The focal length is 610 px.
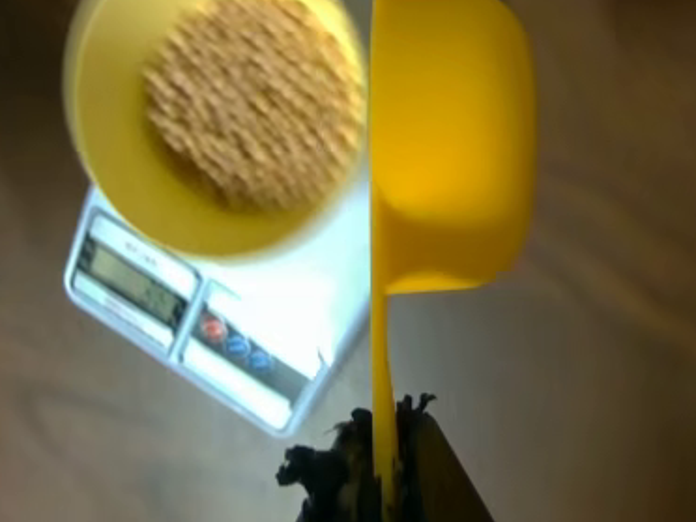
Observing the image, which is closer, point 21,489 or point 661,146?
point 661,146

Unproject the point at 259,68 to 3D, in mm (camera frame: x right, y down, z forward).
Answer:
(-35, -77, 241)

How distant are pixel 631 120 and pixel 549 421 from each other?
149 mm

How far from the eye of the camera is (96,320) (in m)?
0.354

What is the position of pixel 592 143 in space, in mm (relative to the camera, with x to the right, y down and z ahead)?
(108, -52, 263)

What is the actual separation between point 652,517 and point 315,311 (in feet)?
0.647

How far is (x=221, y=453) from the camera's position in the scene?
0.356 meters

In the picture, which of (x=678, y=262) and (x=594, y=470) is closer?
(x=678, y=262)

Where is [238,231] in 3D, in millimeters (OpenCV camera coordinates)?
(-44, -12, 251)

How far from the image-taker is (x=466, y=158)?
0.101 meters

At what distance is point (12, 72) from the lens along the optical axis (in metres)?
0.328

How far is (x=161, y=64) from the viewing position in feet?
0.819

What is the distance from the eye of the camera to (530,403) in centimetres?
30.0

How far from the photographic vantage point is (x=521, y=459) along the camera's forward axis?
309 millimetres

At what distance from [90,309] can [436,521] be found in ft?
1.026

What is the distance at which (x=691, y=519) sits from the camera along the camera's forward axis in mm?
294

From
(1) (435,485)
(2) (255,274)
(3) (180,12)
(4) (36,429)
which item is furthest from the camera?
(4) (36,429)

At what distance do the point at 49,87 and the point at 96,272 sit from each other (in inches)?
3.99

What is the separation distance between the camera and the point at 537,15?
10.07 inches

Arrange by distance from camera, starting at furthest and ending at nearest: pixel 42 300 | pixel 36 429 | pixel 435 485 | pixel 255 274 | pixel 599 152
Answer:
pixel 36 429 > pixel 42 300 > pixel 255 274 > pixel 599 152 > pixel 435 485

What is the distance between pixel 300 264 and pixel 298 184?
1.63 inches

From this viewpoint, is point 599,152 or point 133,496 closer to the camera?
point 599,152

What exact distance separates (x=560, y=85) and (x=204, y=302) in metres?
0.199
